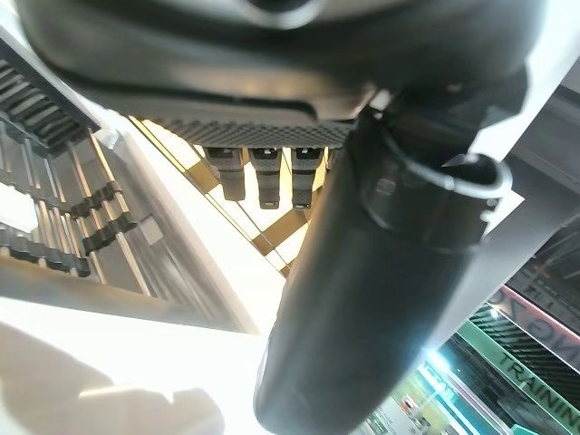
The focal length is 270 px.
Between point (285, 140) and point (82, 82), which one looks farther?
point (285, 140)

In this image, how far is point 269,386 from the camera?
83 mm

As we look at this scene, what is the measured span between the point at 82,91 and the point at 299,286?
0.194 ft

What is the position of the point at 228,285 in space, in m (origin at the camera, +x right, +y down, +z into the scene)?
(-0.092, 0.072, 0.341)

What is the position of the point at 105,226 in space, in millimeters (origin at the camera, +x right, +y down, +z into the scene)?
(-225, -2, 315)

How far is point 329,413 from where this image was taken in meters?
0.075

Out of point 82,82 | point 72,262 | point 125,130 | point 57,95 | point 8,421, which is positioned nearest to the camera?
point 82,82

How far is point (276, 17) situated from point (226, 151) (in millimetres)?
84

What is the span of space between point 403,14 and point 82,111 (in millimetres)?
534

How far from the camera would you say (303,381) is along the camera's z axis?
0.241ft

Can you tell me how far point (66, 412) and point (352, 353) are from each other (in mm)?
90

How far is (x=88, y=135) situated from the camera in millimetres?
419

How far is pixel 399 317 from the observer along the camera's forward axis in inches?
2.28

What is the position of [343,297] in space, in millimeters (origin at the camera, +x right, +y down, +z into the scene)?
(9, 15, 60)

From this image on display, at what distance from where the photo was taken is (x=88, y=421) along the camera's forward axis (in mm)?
88

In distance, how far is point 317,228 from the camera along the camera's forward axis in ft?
0.206

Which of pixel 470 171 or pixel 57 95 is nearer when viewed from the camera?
pixel 470 171

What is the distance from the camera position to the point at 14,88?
13.12 inches

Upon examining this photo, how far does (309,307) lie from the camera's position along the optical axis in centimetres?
6.6

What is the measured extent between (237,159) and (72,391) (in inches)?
3.96

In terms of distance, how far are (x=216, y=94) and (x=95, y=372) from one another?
111 mm

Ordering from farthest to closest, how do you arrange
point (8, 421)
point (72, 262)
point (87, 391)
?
point (72, 262) > point (87, 391) > point (8, 421)

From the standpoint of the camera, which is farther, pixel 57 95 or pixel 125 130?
pixel 125 130
